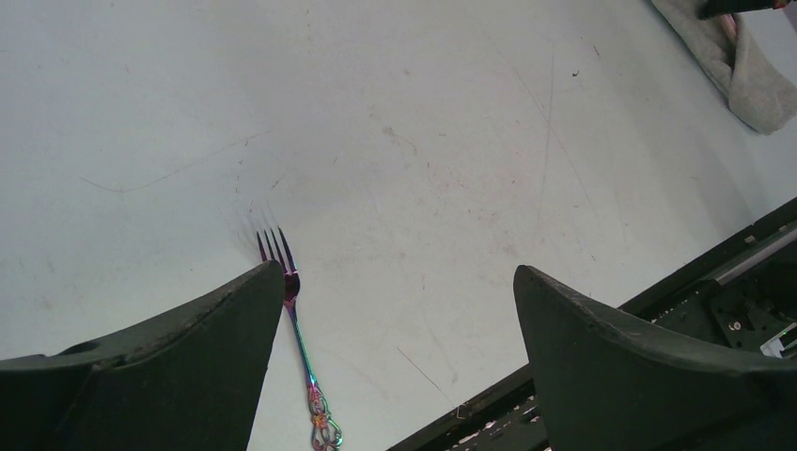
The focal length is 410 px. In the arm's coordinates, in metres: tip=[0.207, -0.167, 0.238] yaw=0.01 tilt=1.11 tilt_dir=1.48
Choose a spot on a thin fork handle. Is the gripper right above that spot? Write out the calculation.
Thin fork handle: pixel (324, 425)
Spot straight below the gripper: (349, 300)
Gap right in the image ≈ -0.020 m
Gap up in the image ≈ -0.106 m
Image right, in the arm's axes = (cos(yaw), sin(yaw)) = (cos(0.01), sin(0.01)) = (1.000, 0.010)
Image up, in the arm's axes = (-sin(yaw), cos(yaw)) = (-0.010, 1.000)
Move = gap right × image right + gap up × image up = -0.020 × (1.000, 0.010) + (-0.106) × (-0.010, 1.000) = (-0.019, -0.106) m
Target = tip + move = (0.207, -0.167) + (-0.019, -0.106) = (0.188, -0.273) m
Distance to move = √((-0.019)² + (-0.106)²) = 0.108 m
Lined up (within 0.02 m)? 0.108 ≥ 0.02, so no
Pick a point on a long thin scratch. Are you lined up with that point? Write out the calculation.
Long thin scratch: pixel (115, 190)
Spot straight below the gripper: (349, 300)
Gap right in the image ≈ -0.206 m
Gap up in the image ≈ 0.094 m
Image right, in the arm's axes = (cos(yaw), sin(yaw)) = (cos(0.01), sin(0.01)) = (1.000, 0.010)
Image up, in the arm's axes = (-sin(yaw), cos(yaw)) = (-0.010, 1.000)
Move = gap right × image right + gap up × image up = -0.206 × (1.000, 0.010) + 0.094 × (-0.010, 1.000) = (-0.207, 0.092) m
Target = tip + move = (0.207, -0.167) + (-0.207, 0.092) = (0.000, -0.075) m
Distance to move = √((-0.207)² + 0.092²) = 0.227 m
Lined up (within 0.02 m)? 0.227 ≥ 0.02, so no
